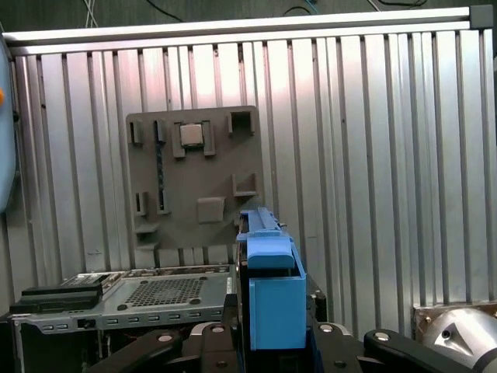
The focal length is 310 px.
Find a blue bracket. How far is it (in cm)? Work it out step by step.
Pixel: (276, 297)
Edges: (248, 282), (305, 274)
Size in the image = sqrt((305 - 248)^2 + (282 - 274)^2) = 58 px
Real size ≈ 2.1 cm
Distance from the camera = focal length * real size / size in the image = 310 * 2.1 / 58 = 11.2 cm
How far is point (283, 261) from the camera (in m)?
0.113
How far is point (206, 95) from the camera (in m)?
0.494
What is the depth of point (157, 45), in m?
0.487
